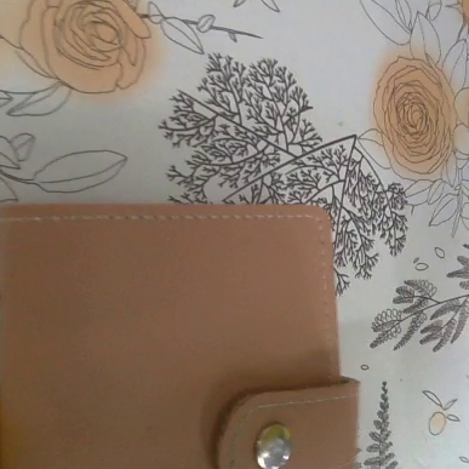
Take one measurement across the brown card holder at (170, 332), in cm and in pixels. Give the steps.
True size ≈ 7.5 cm
Opposite edges: (1, 369), (338, 369)
Size in the image = 338 − 1 = 337 px
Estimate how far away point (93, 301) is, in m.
0.09
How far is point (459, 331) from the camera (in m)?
0.17
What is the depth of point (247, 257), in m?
0.10
